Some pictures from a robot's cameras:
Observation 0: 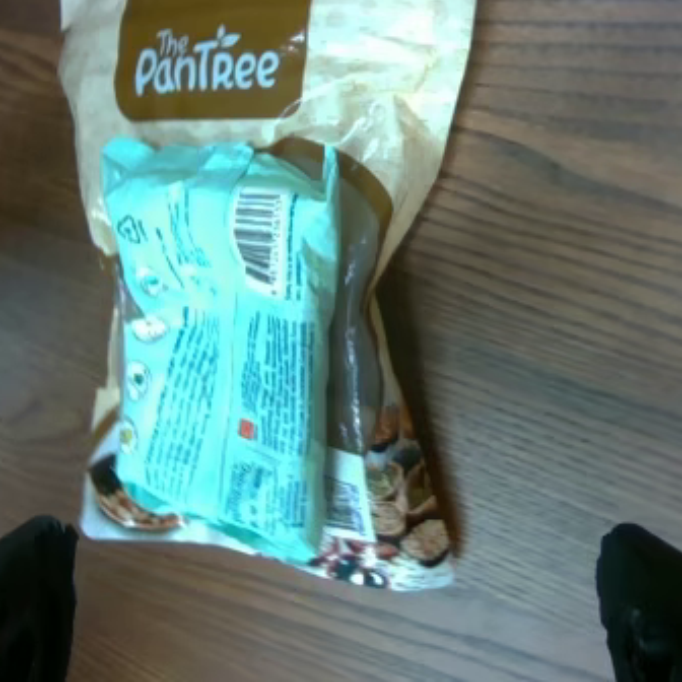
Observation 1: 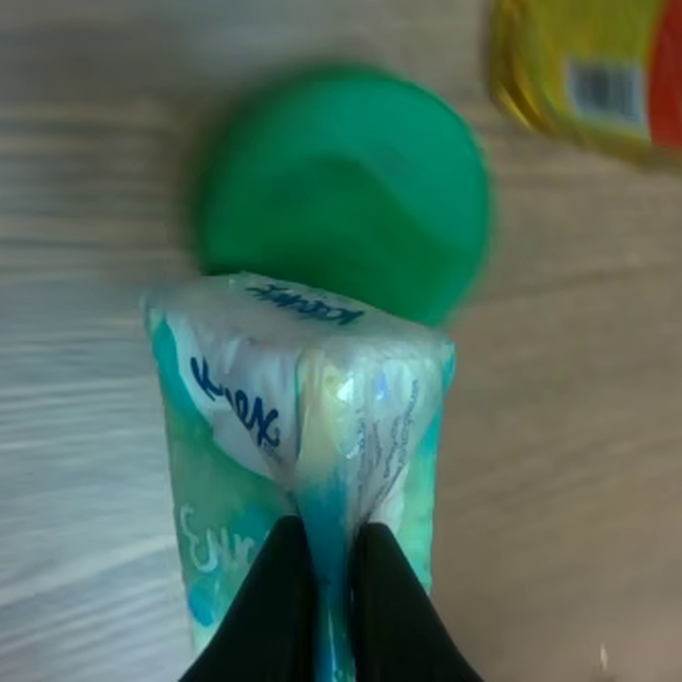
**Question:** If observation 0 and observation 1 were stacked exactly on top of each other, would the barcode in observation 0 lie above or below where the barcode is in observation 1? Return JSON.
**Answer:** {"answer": "below"}

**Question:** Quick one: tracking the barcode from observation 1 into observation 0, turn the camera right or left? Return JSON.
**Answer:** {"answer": "left"}

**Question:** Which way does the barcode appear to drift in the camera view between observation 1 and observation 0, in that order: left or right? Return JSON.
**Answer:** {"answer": "left"}

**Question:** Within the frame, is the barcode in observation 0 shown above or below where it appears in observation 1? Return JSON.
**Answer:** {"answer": "below"}

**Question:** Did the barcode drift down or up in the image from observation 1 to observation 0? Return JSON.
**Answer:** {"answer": "down"}

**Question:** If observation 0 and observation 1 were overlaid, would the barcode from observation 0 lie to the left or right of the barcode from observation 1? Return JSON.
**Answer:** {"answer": "left"}

